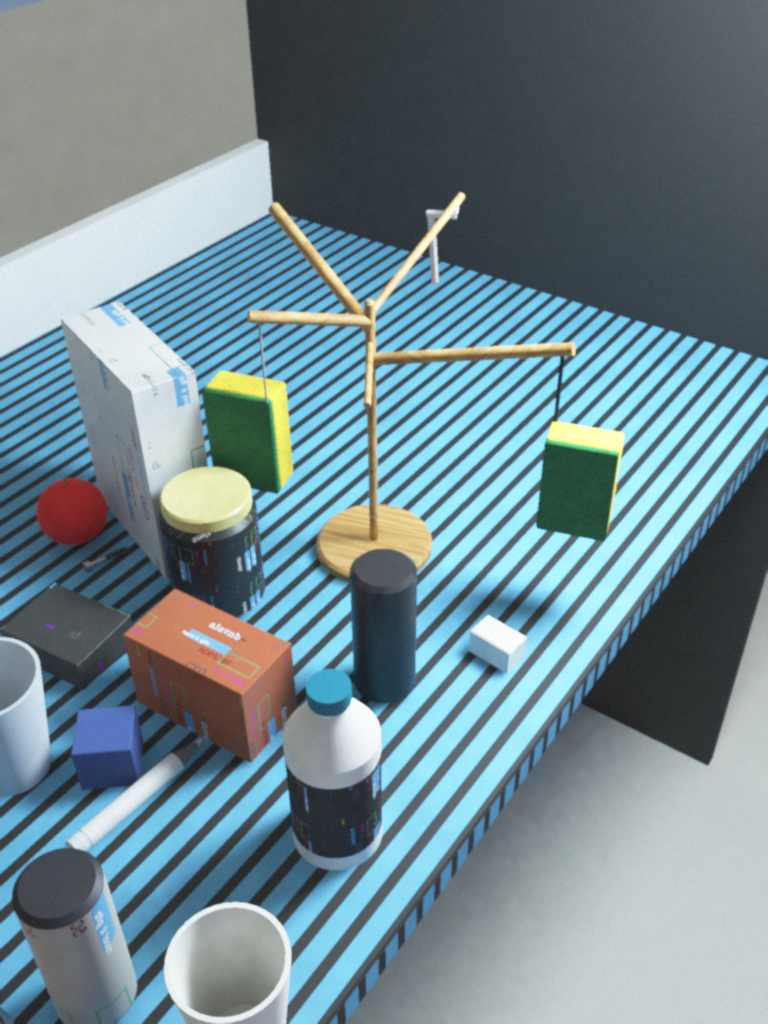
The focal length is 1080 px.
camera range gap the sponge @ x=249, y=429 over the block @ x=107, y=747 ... 12.4 cm
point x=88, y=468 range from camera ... 116.8 cm
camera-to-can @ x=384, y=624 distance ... 84.3 cm
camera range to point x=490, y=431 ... 121.5 cm
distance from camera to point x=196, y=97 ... 436.4 cm
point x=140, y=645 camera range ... 85.2 cm
